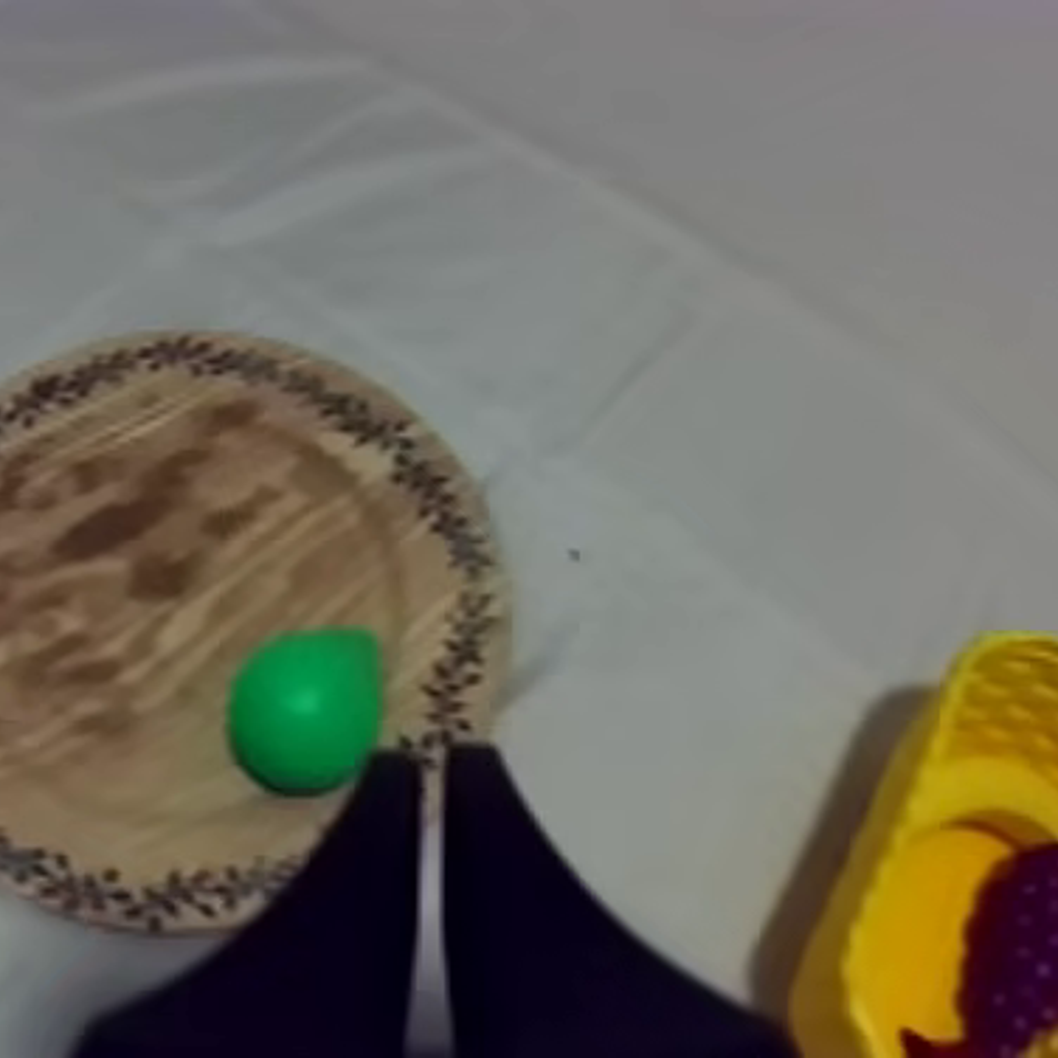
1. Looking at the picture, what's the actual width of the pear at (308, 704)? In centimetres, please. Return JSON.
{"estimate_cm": 6.2}
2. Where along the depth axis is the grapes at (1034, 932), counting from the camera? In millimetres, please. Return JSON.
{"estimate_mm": 422}
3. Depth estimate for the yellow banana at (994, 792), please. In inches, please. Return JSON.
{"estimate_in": 17.9}
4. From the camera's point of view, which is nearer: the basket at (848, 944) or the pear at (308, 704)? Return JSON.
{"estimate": "basket"}
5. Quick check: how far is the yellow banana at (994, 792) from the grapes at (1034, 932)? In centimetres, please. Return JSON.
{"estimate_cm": 6.9}
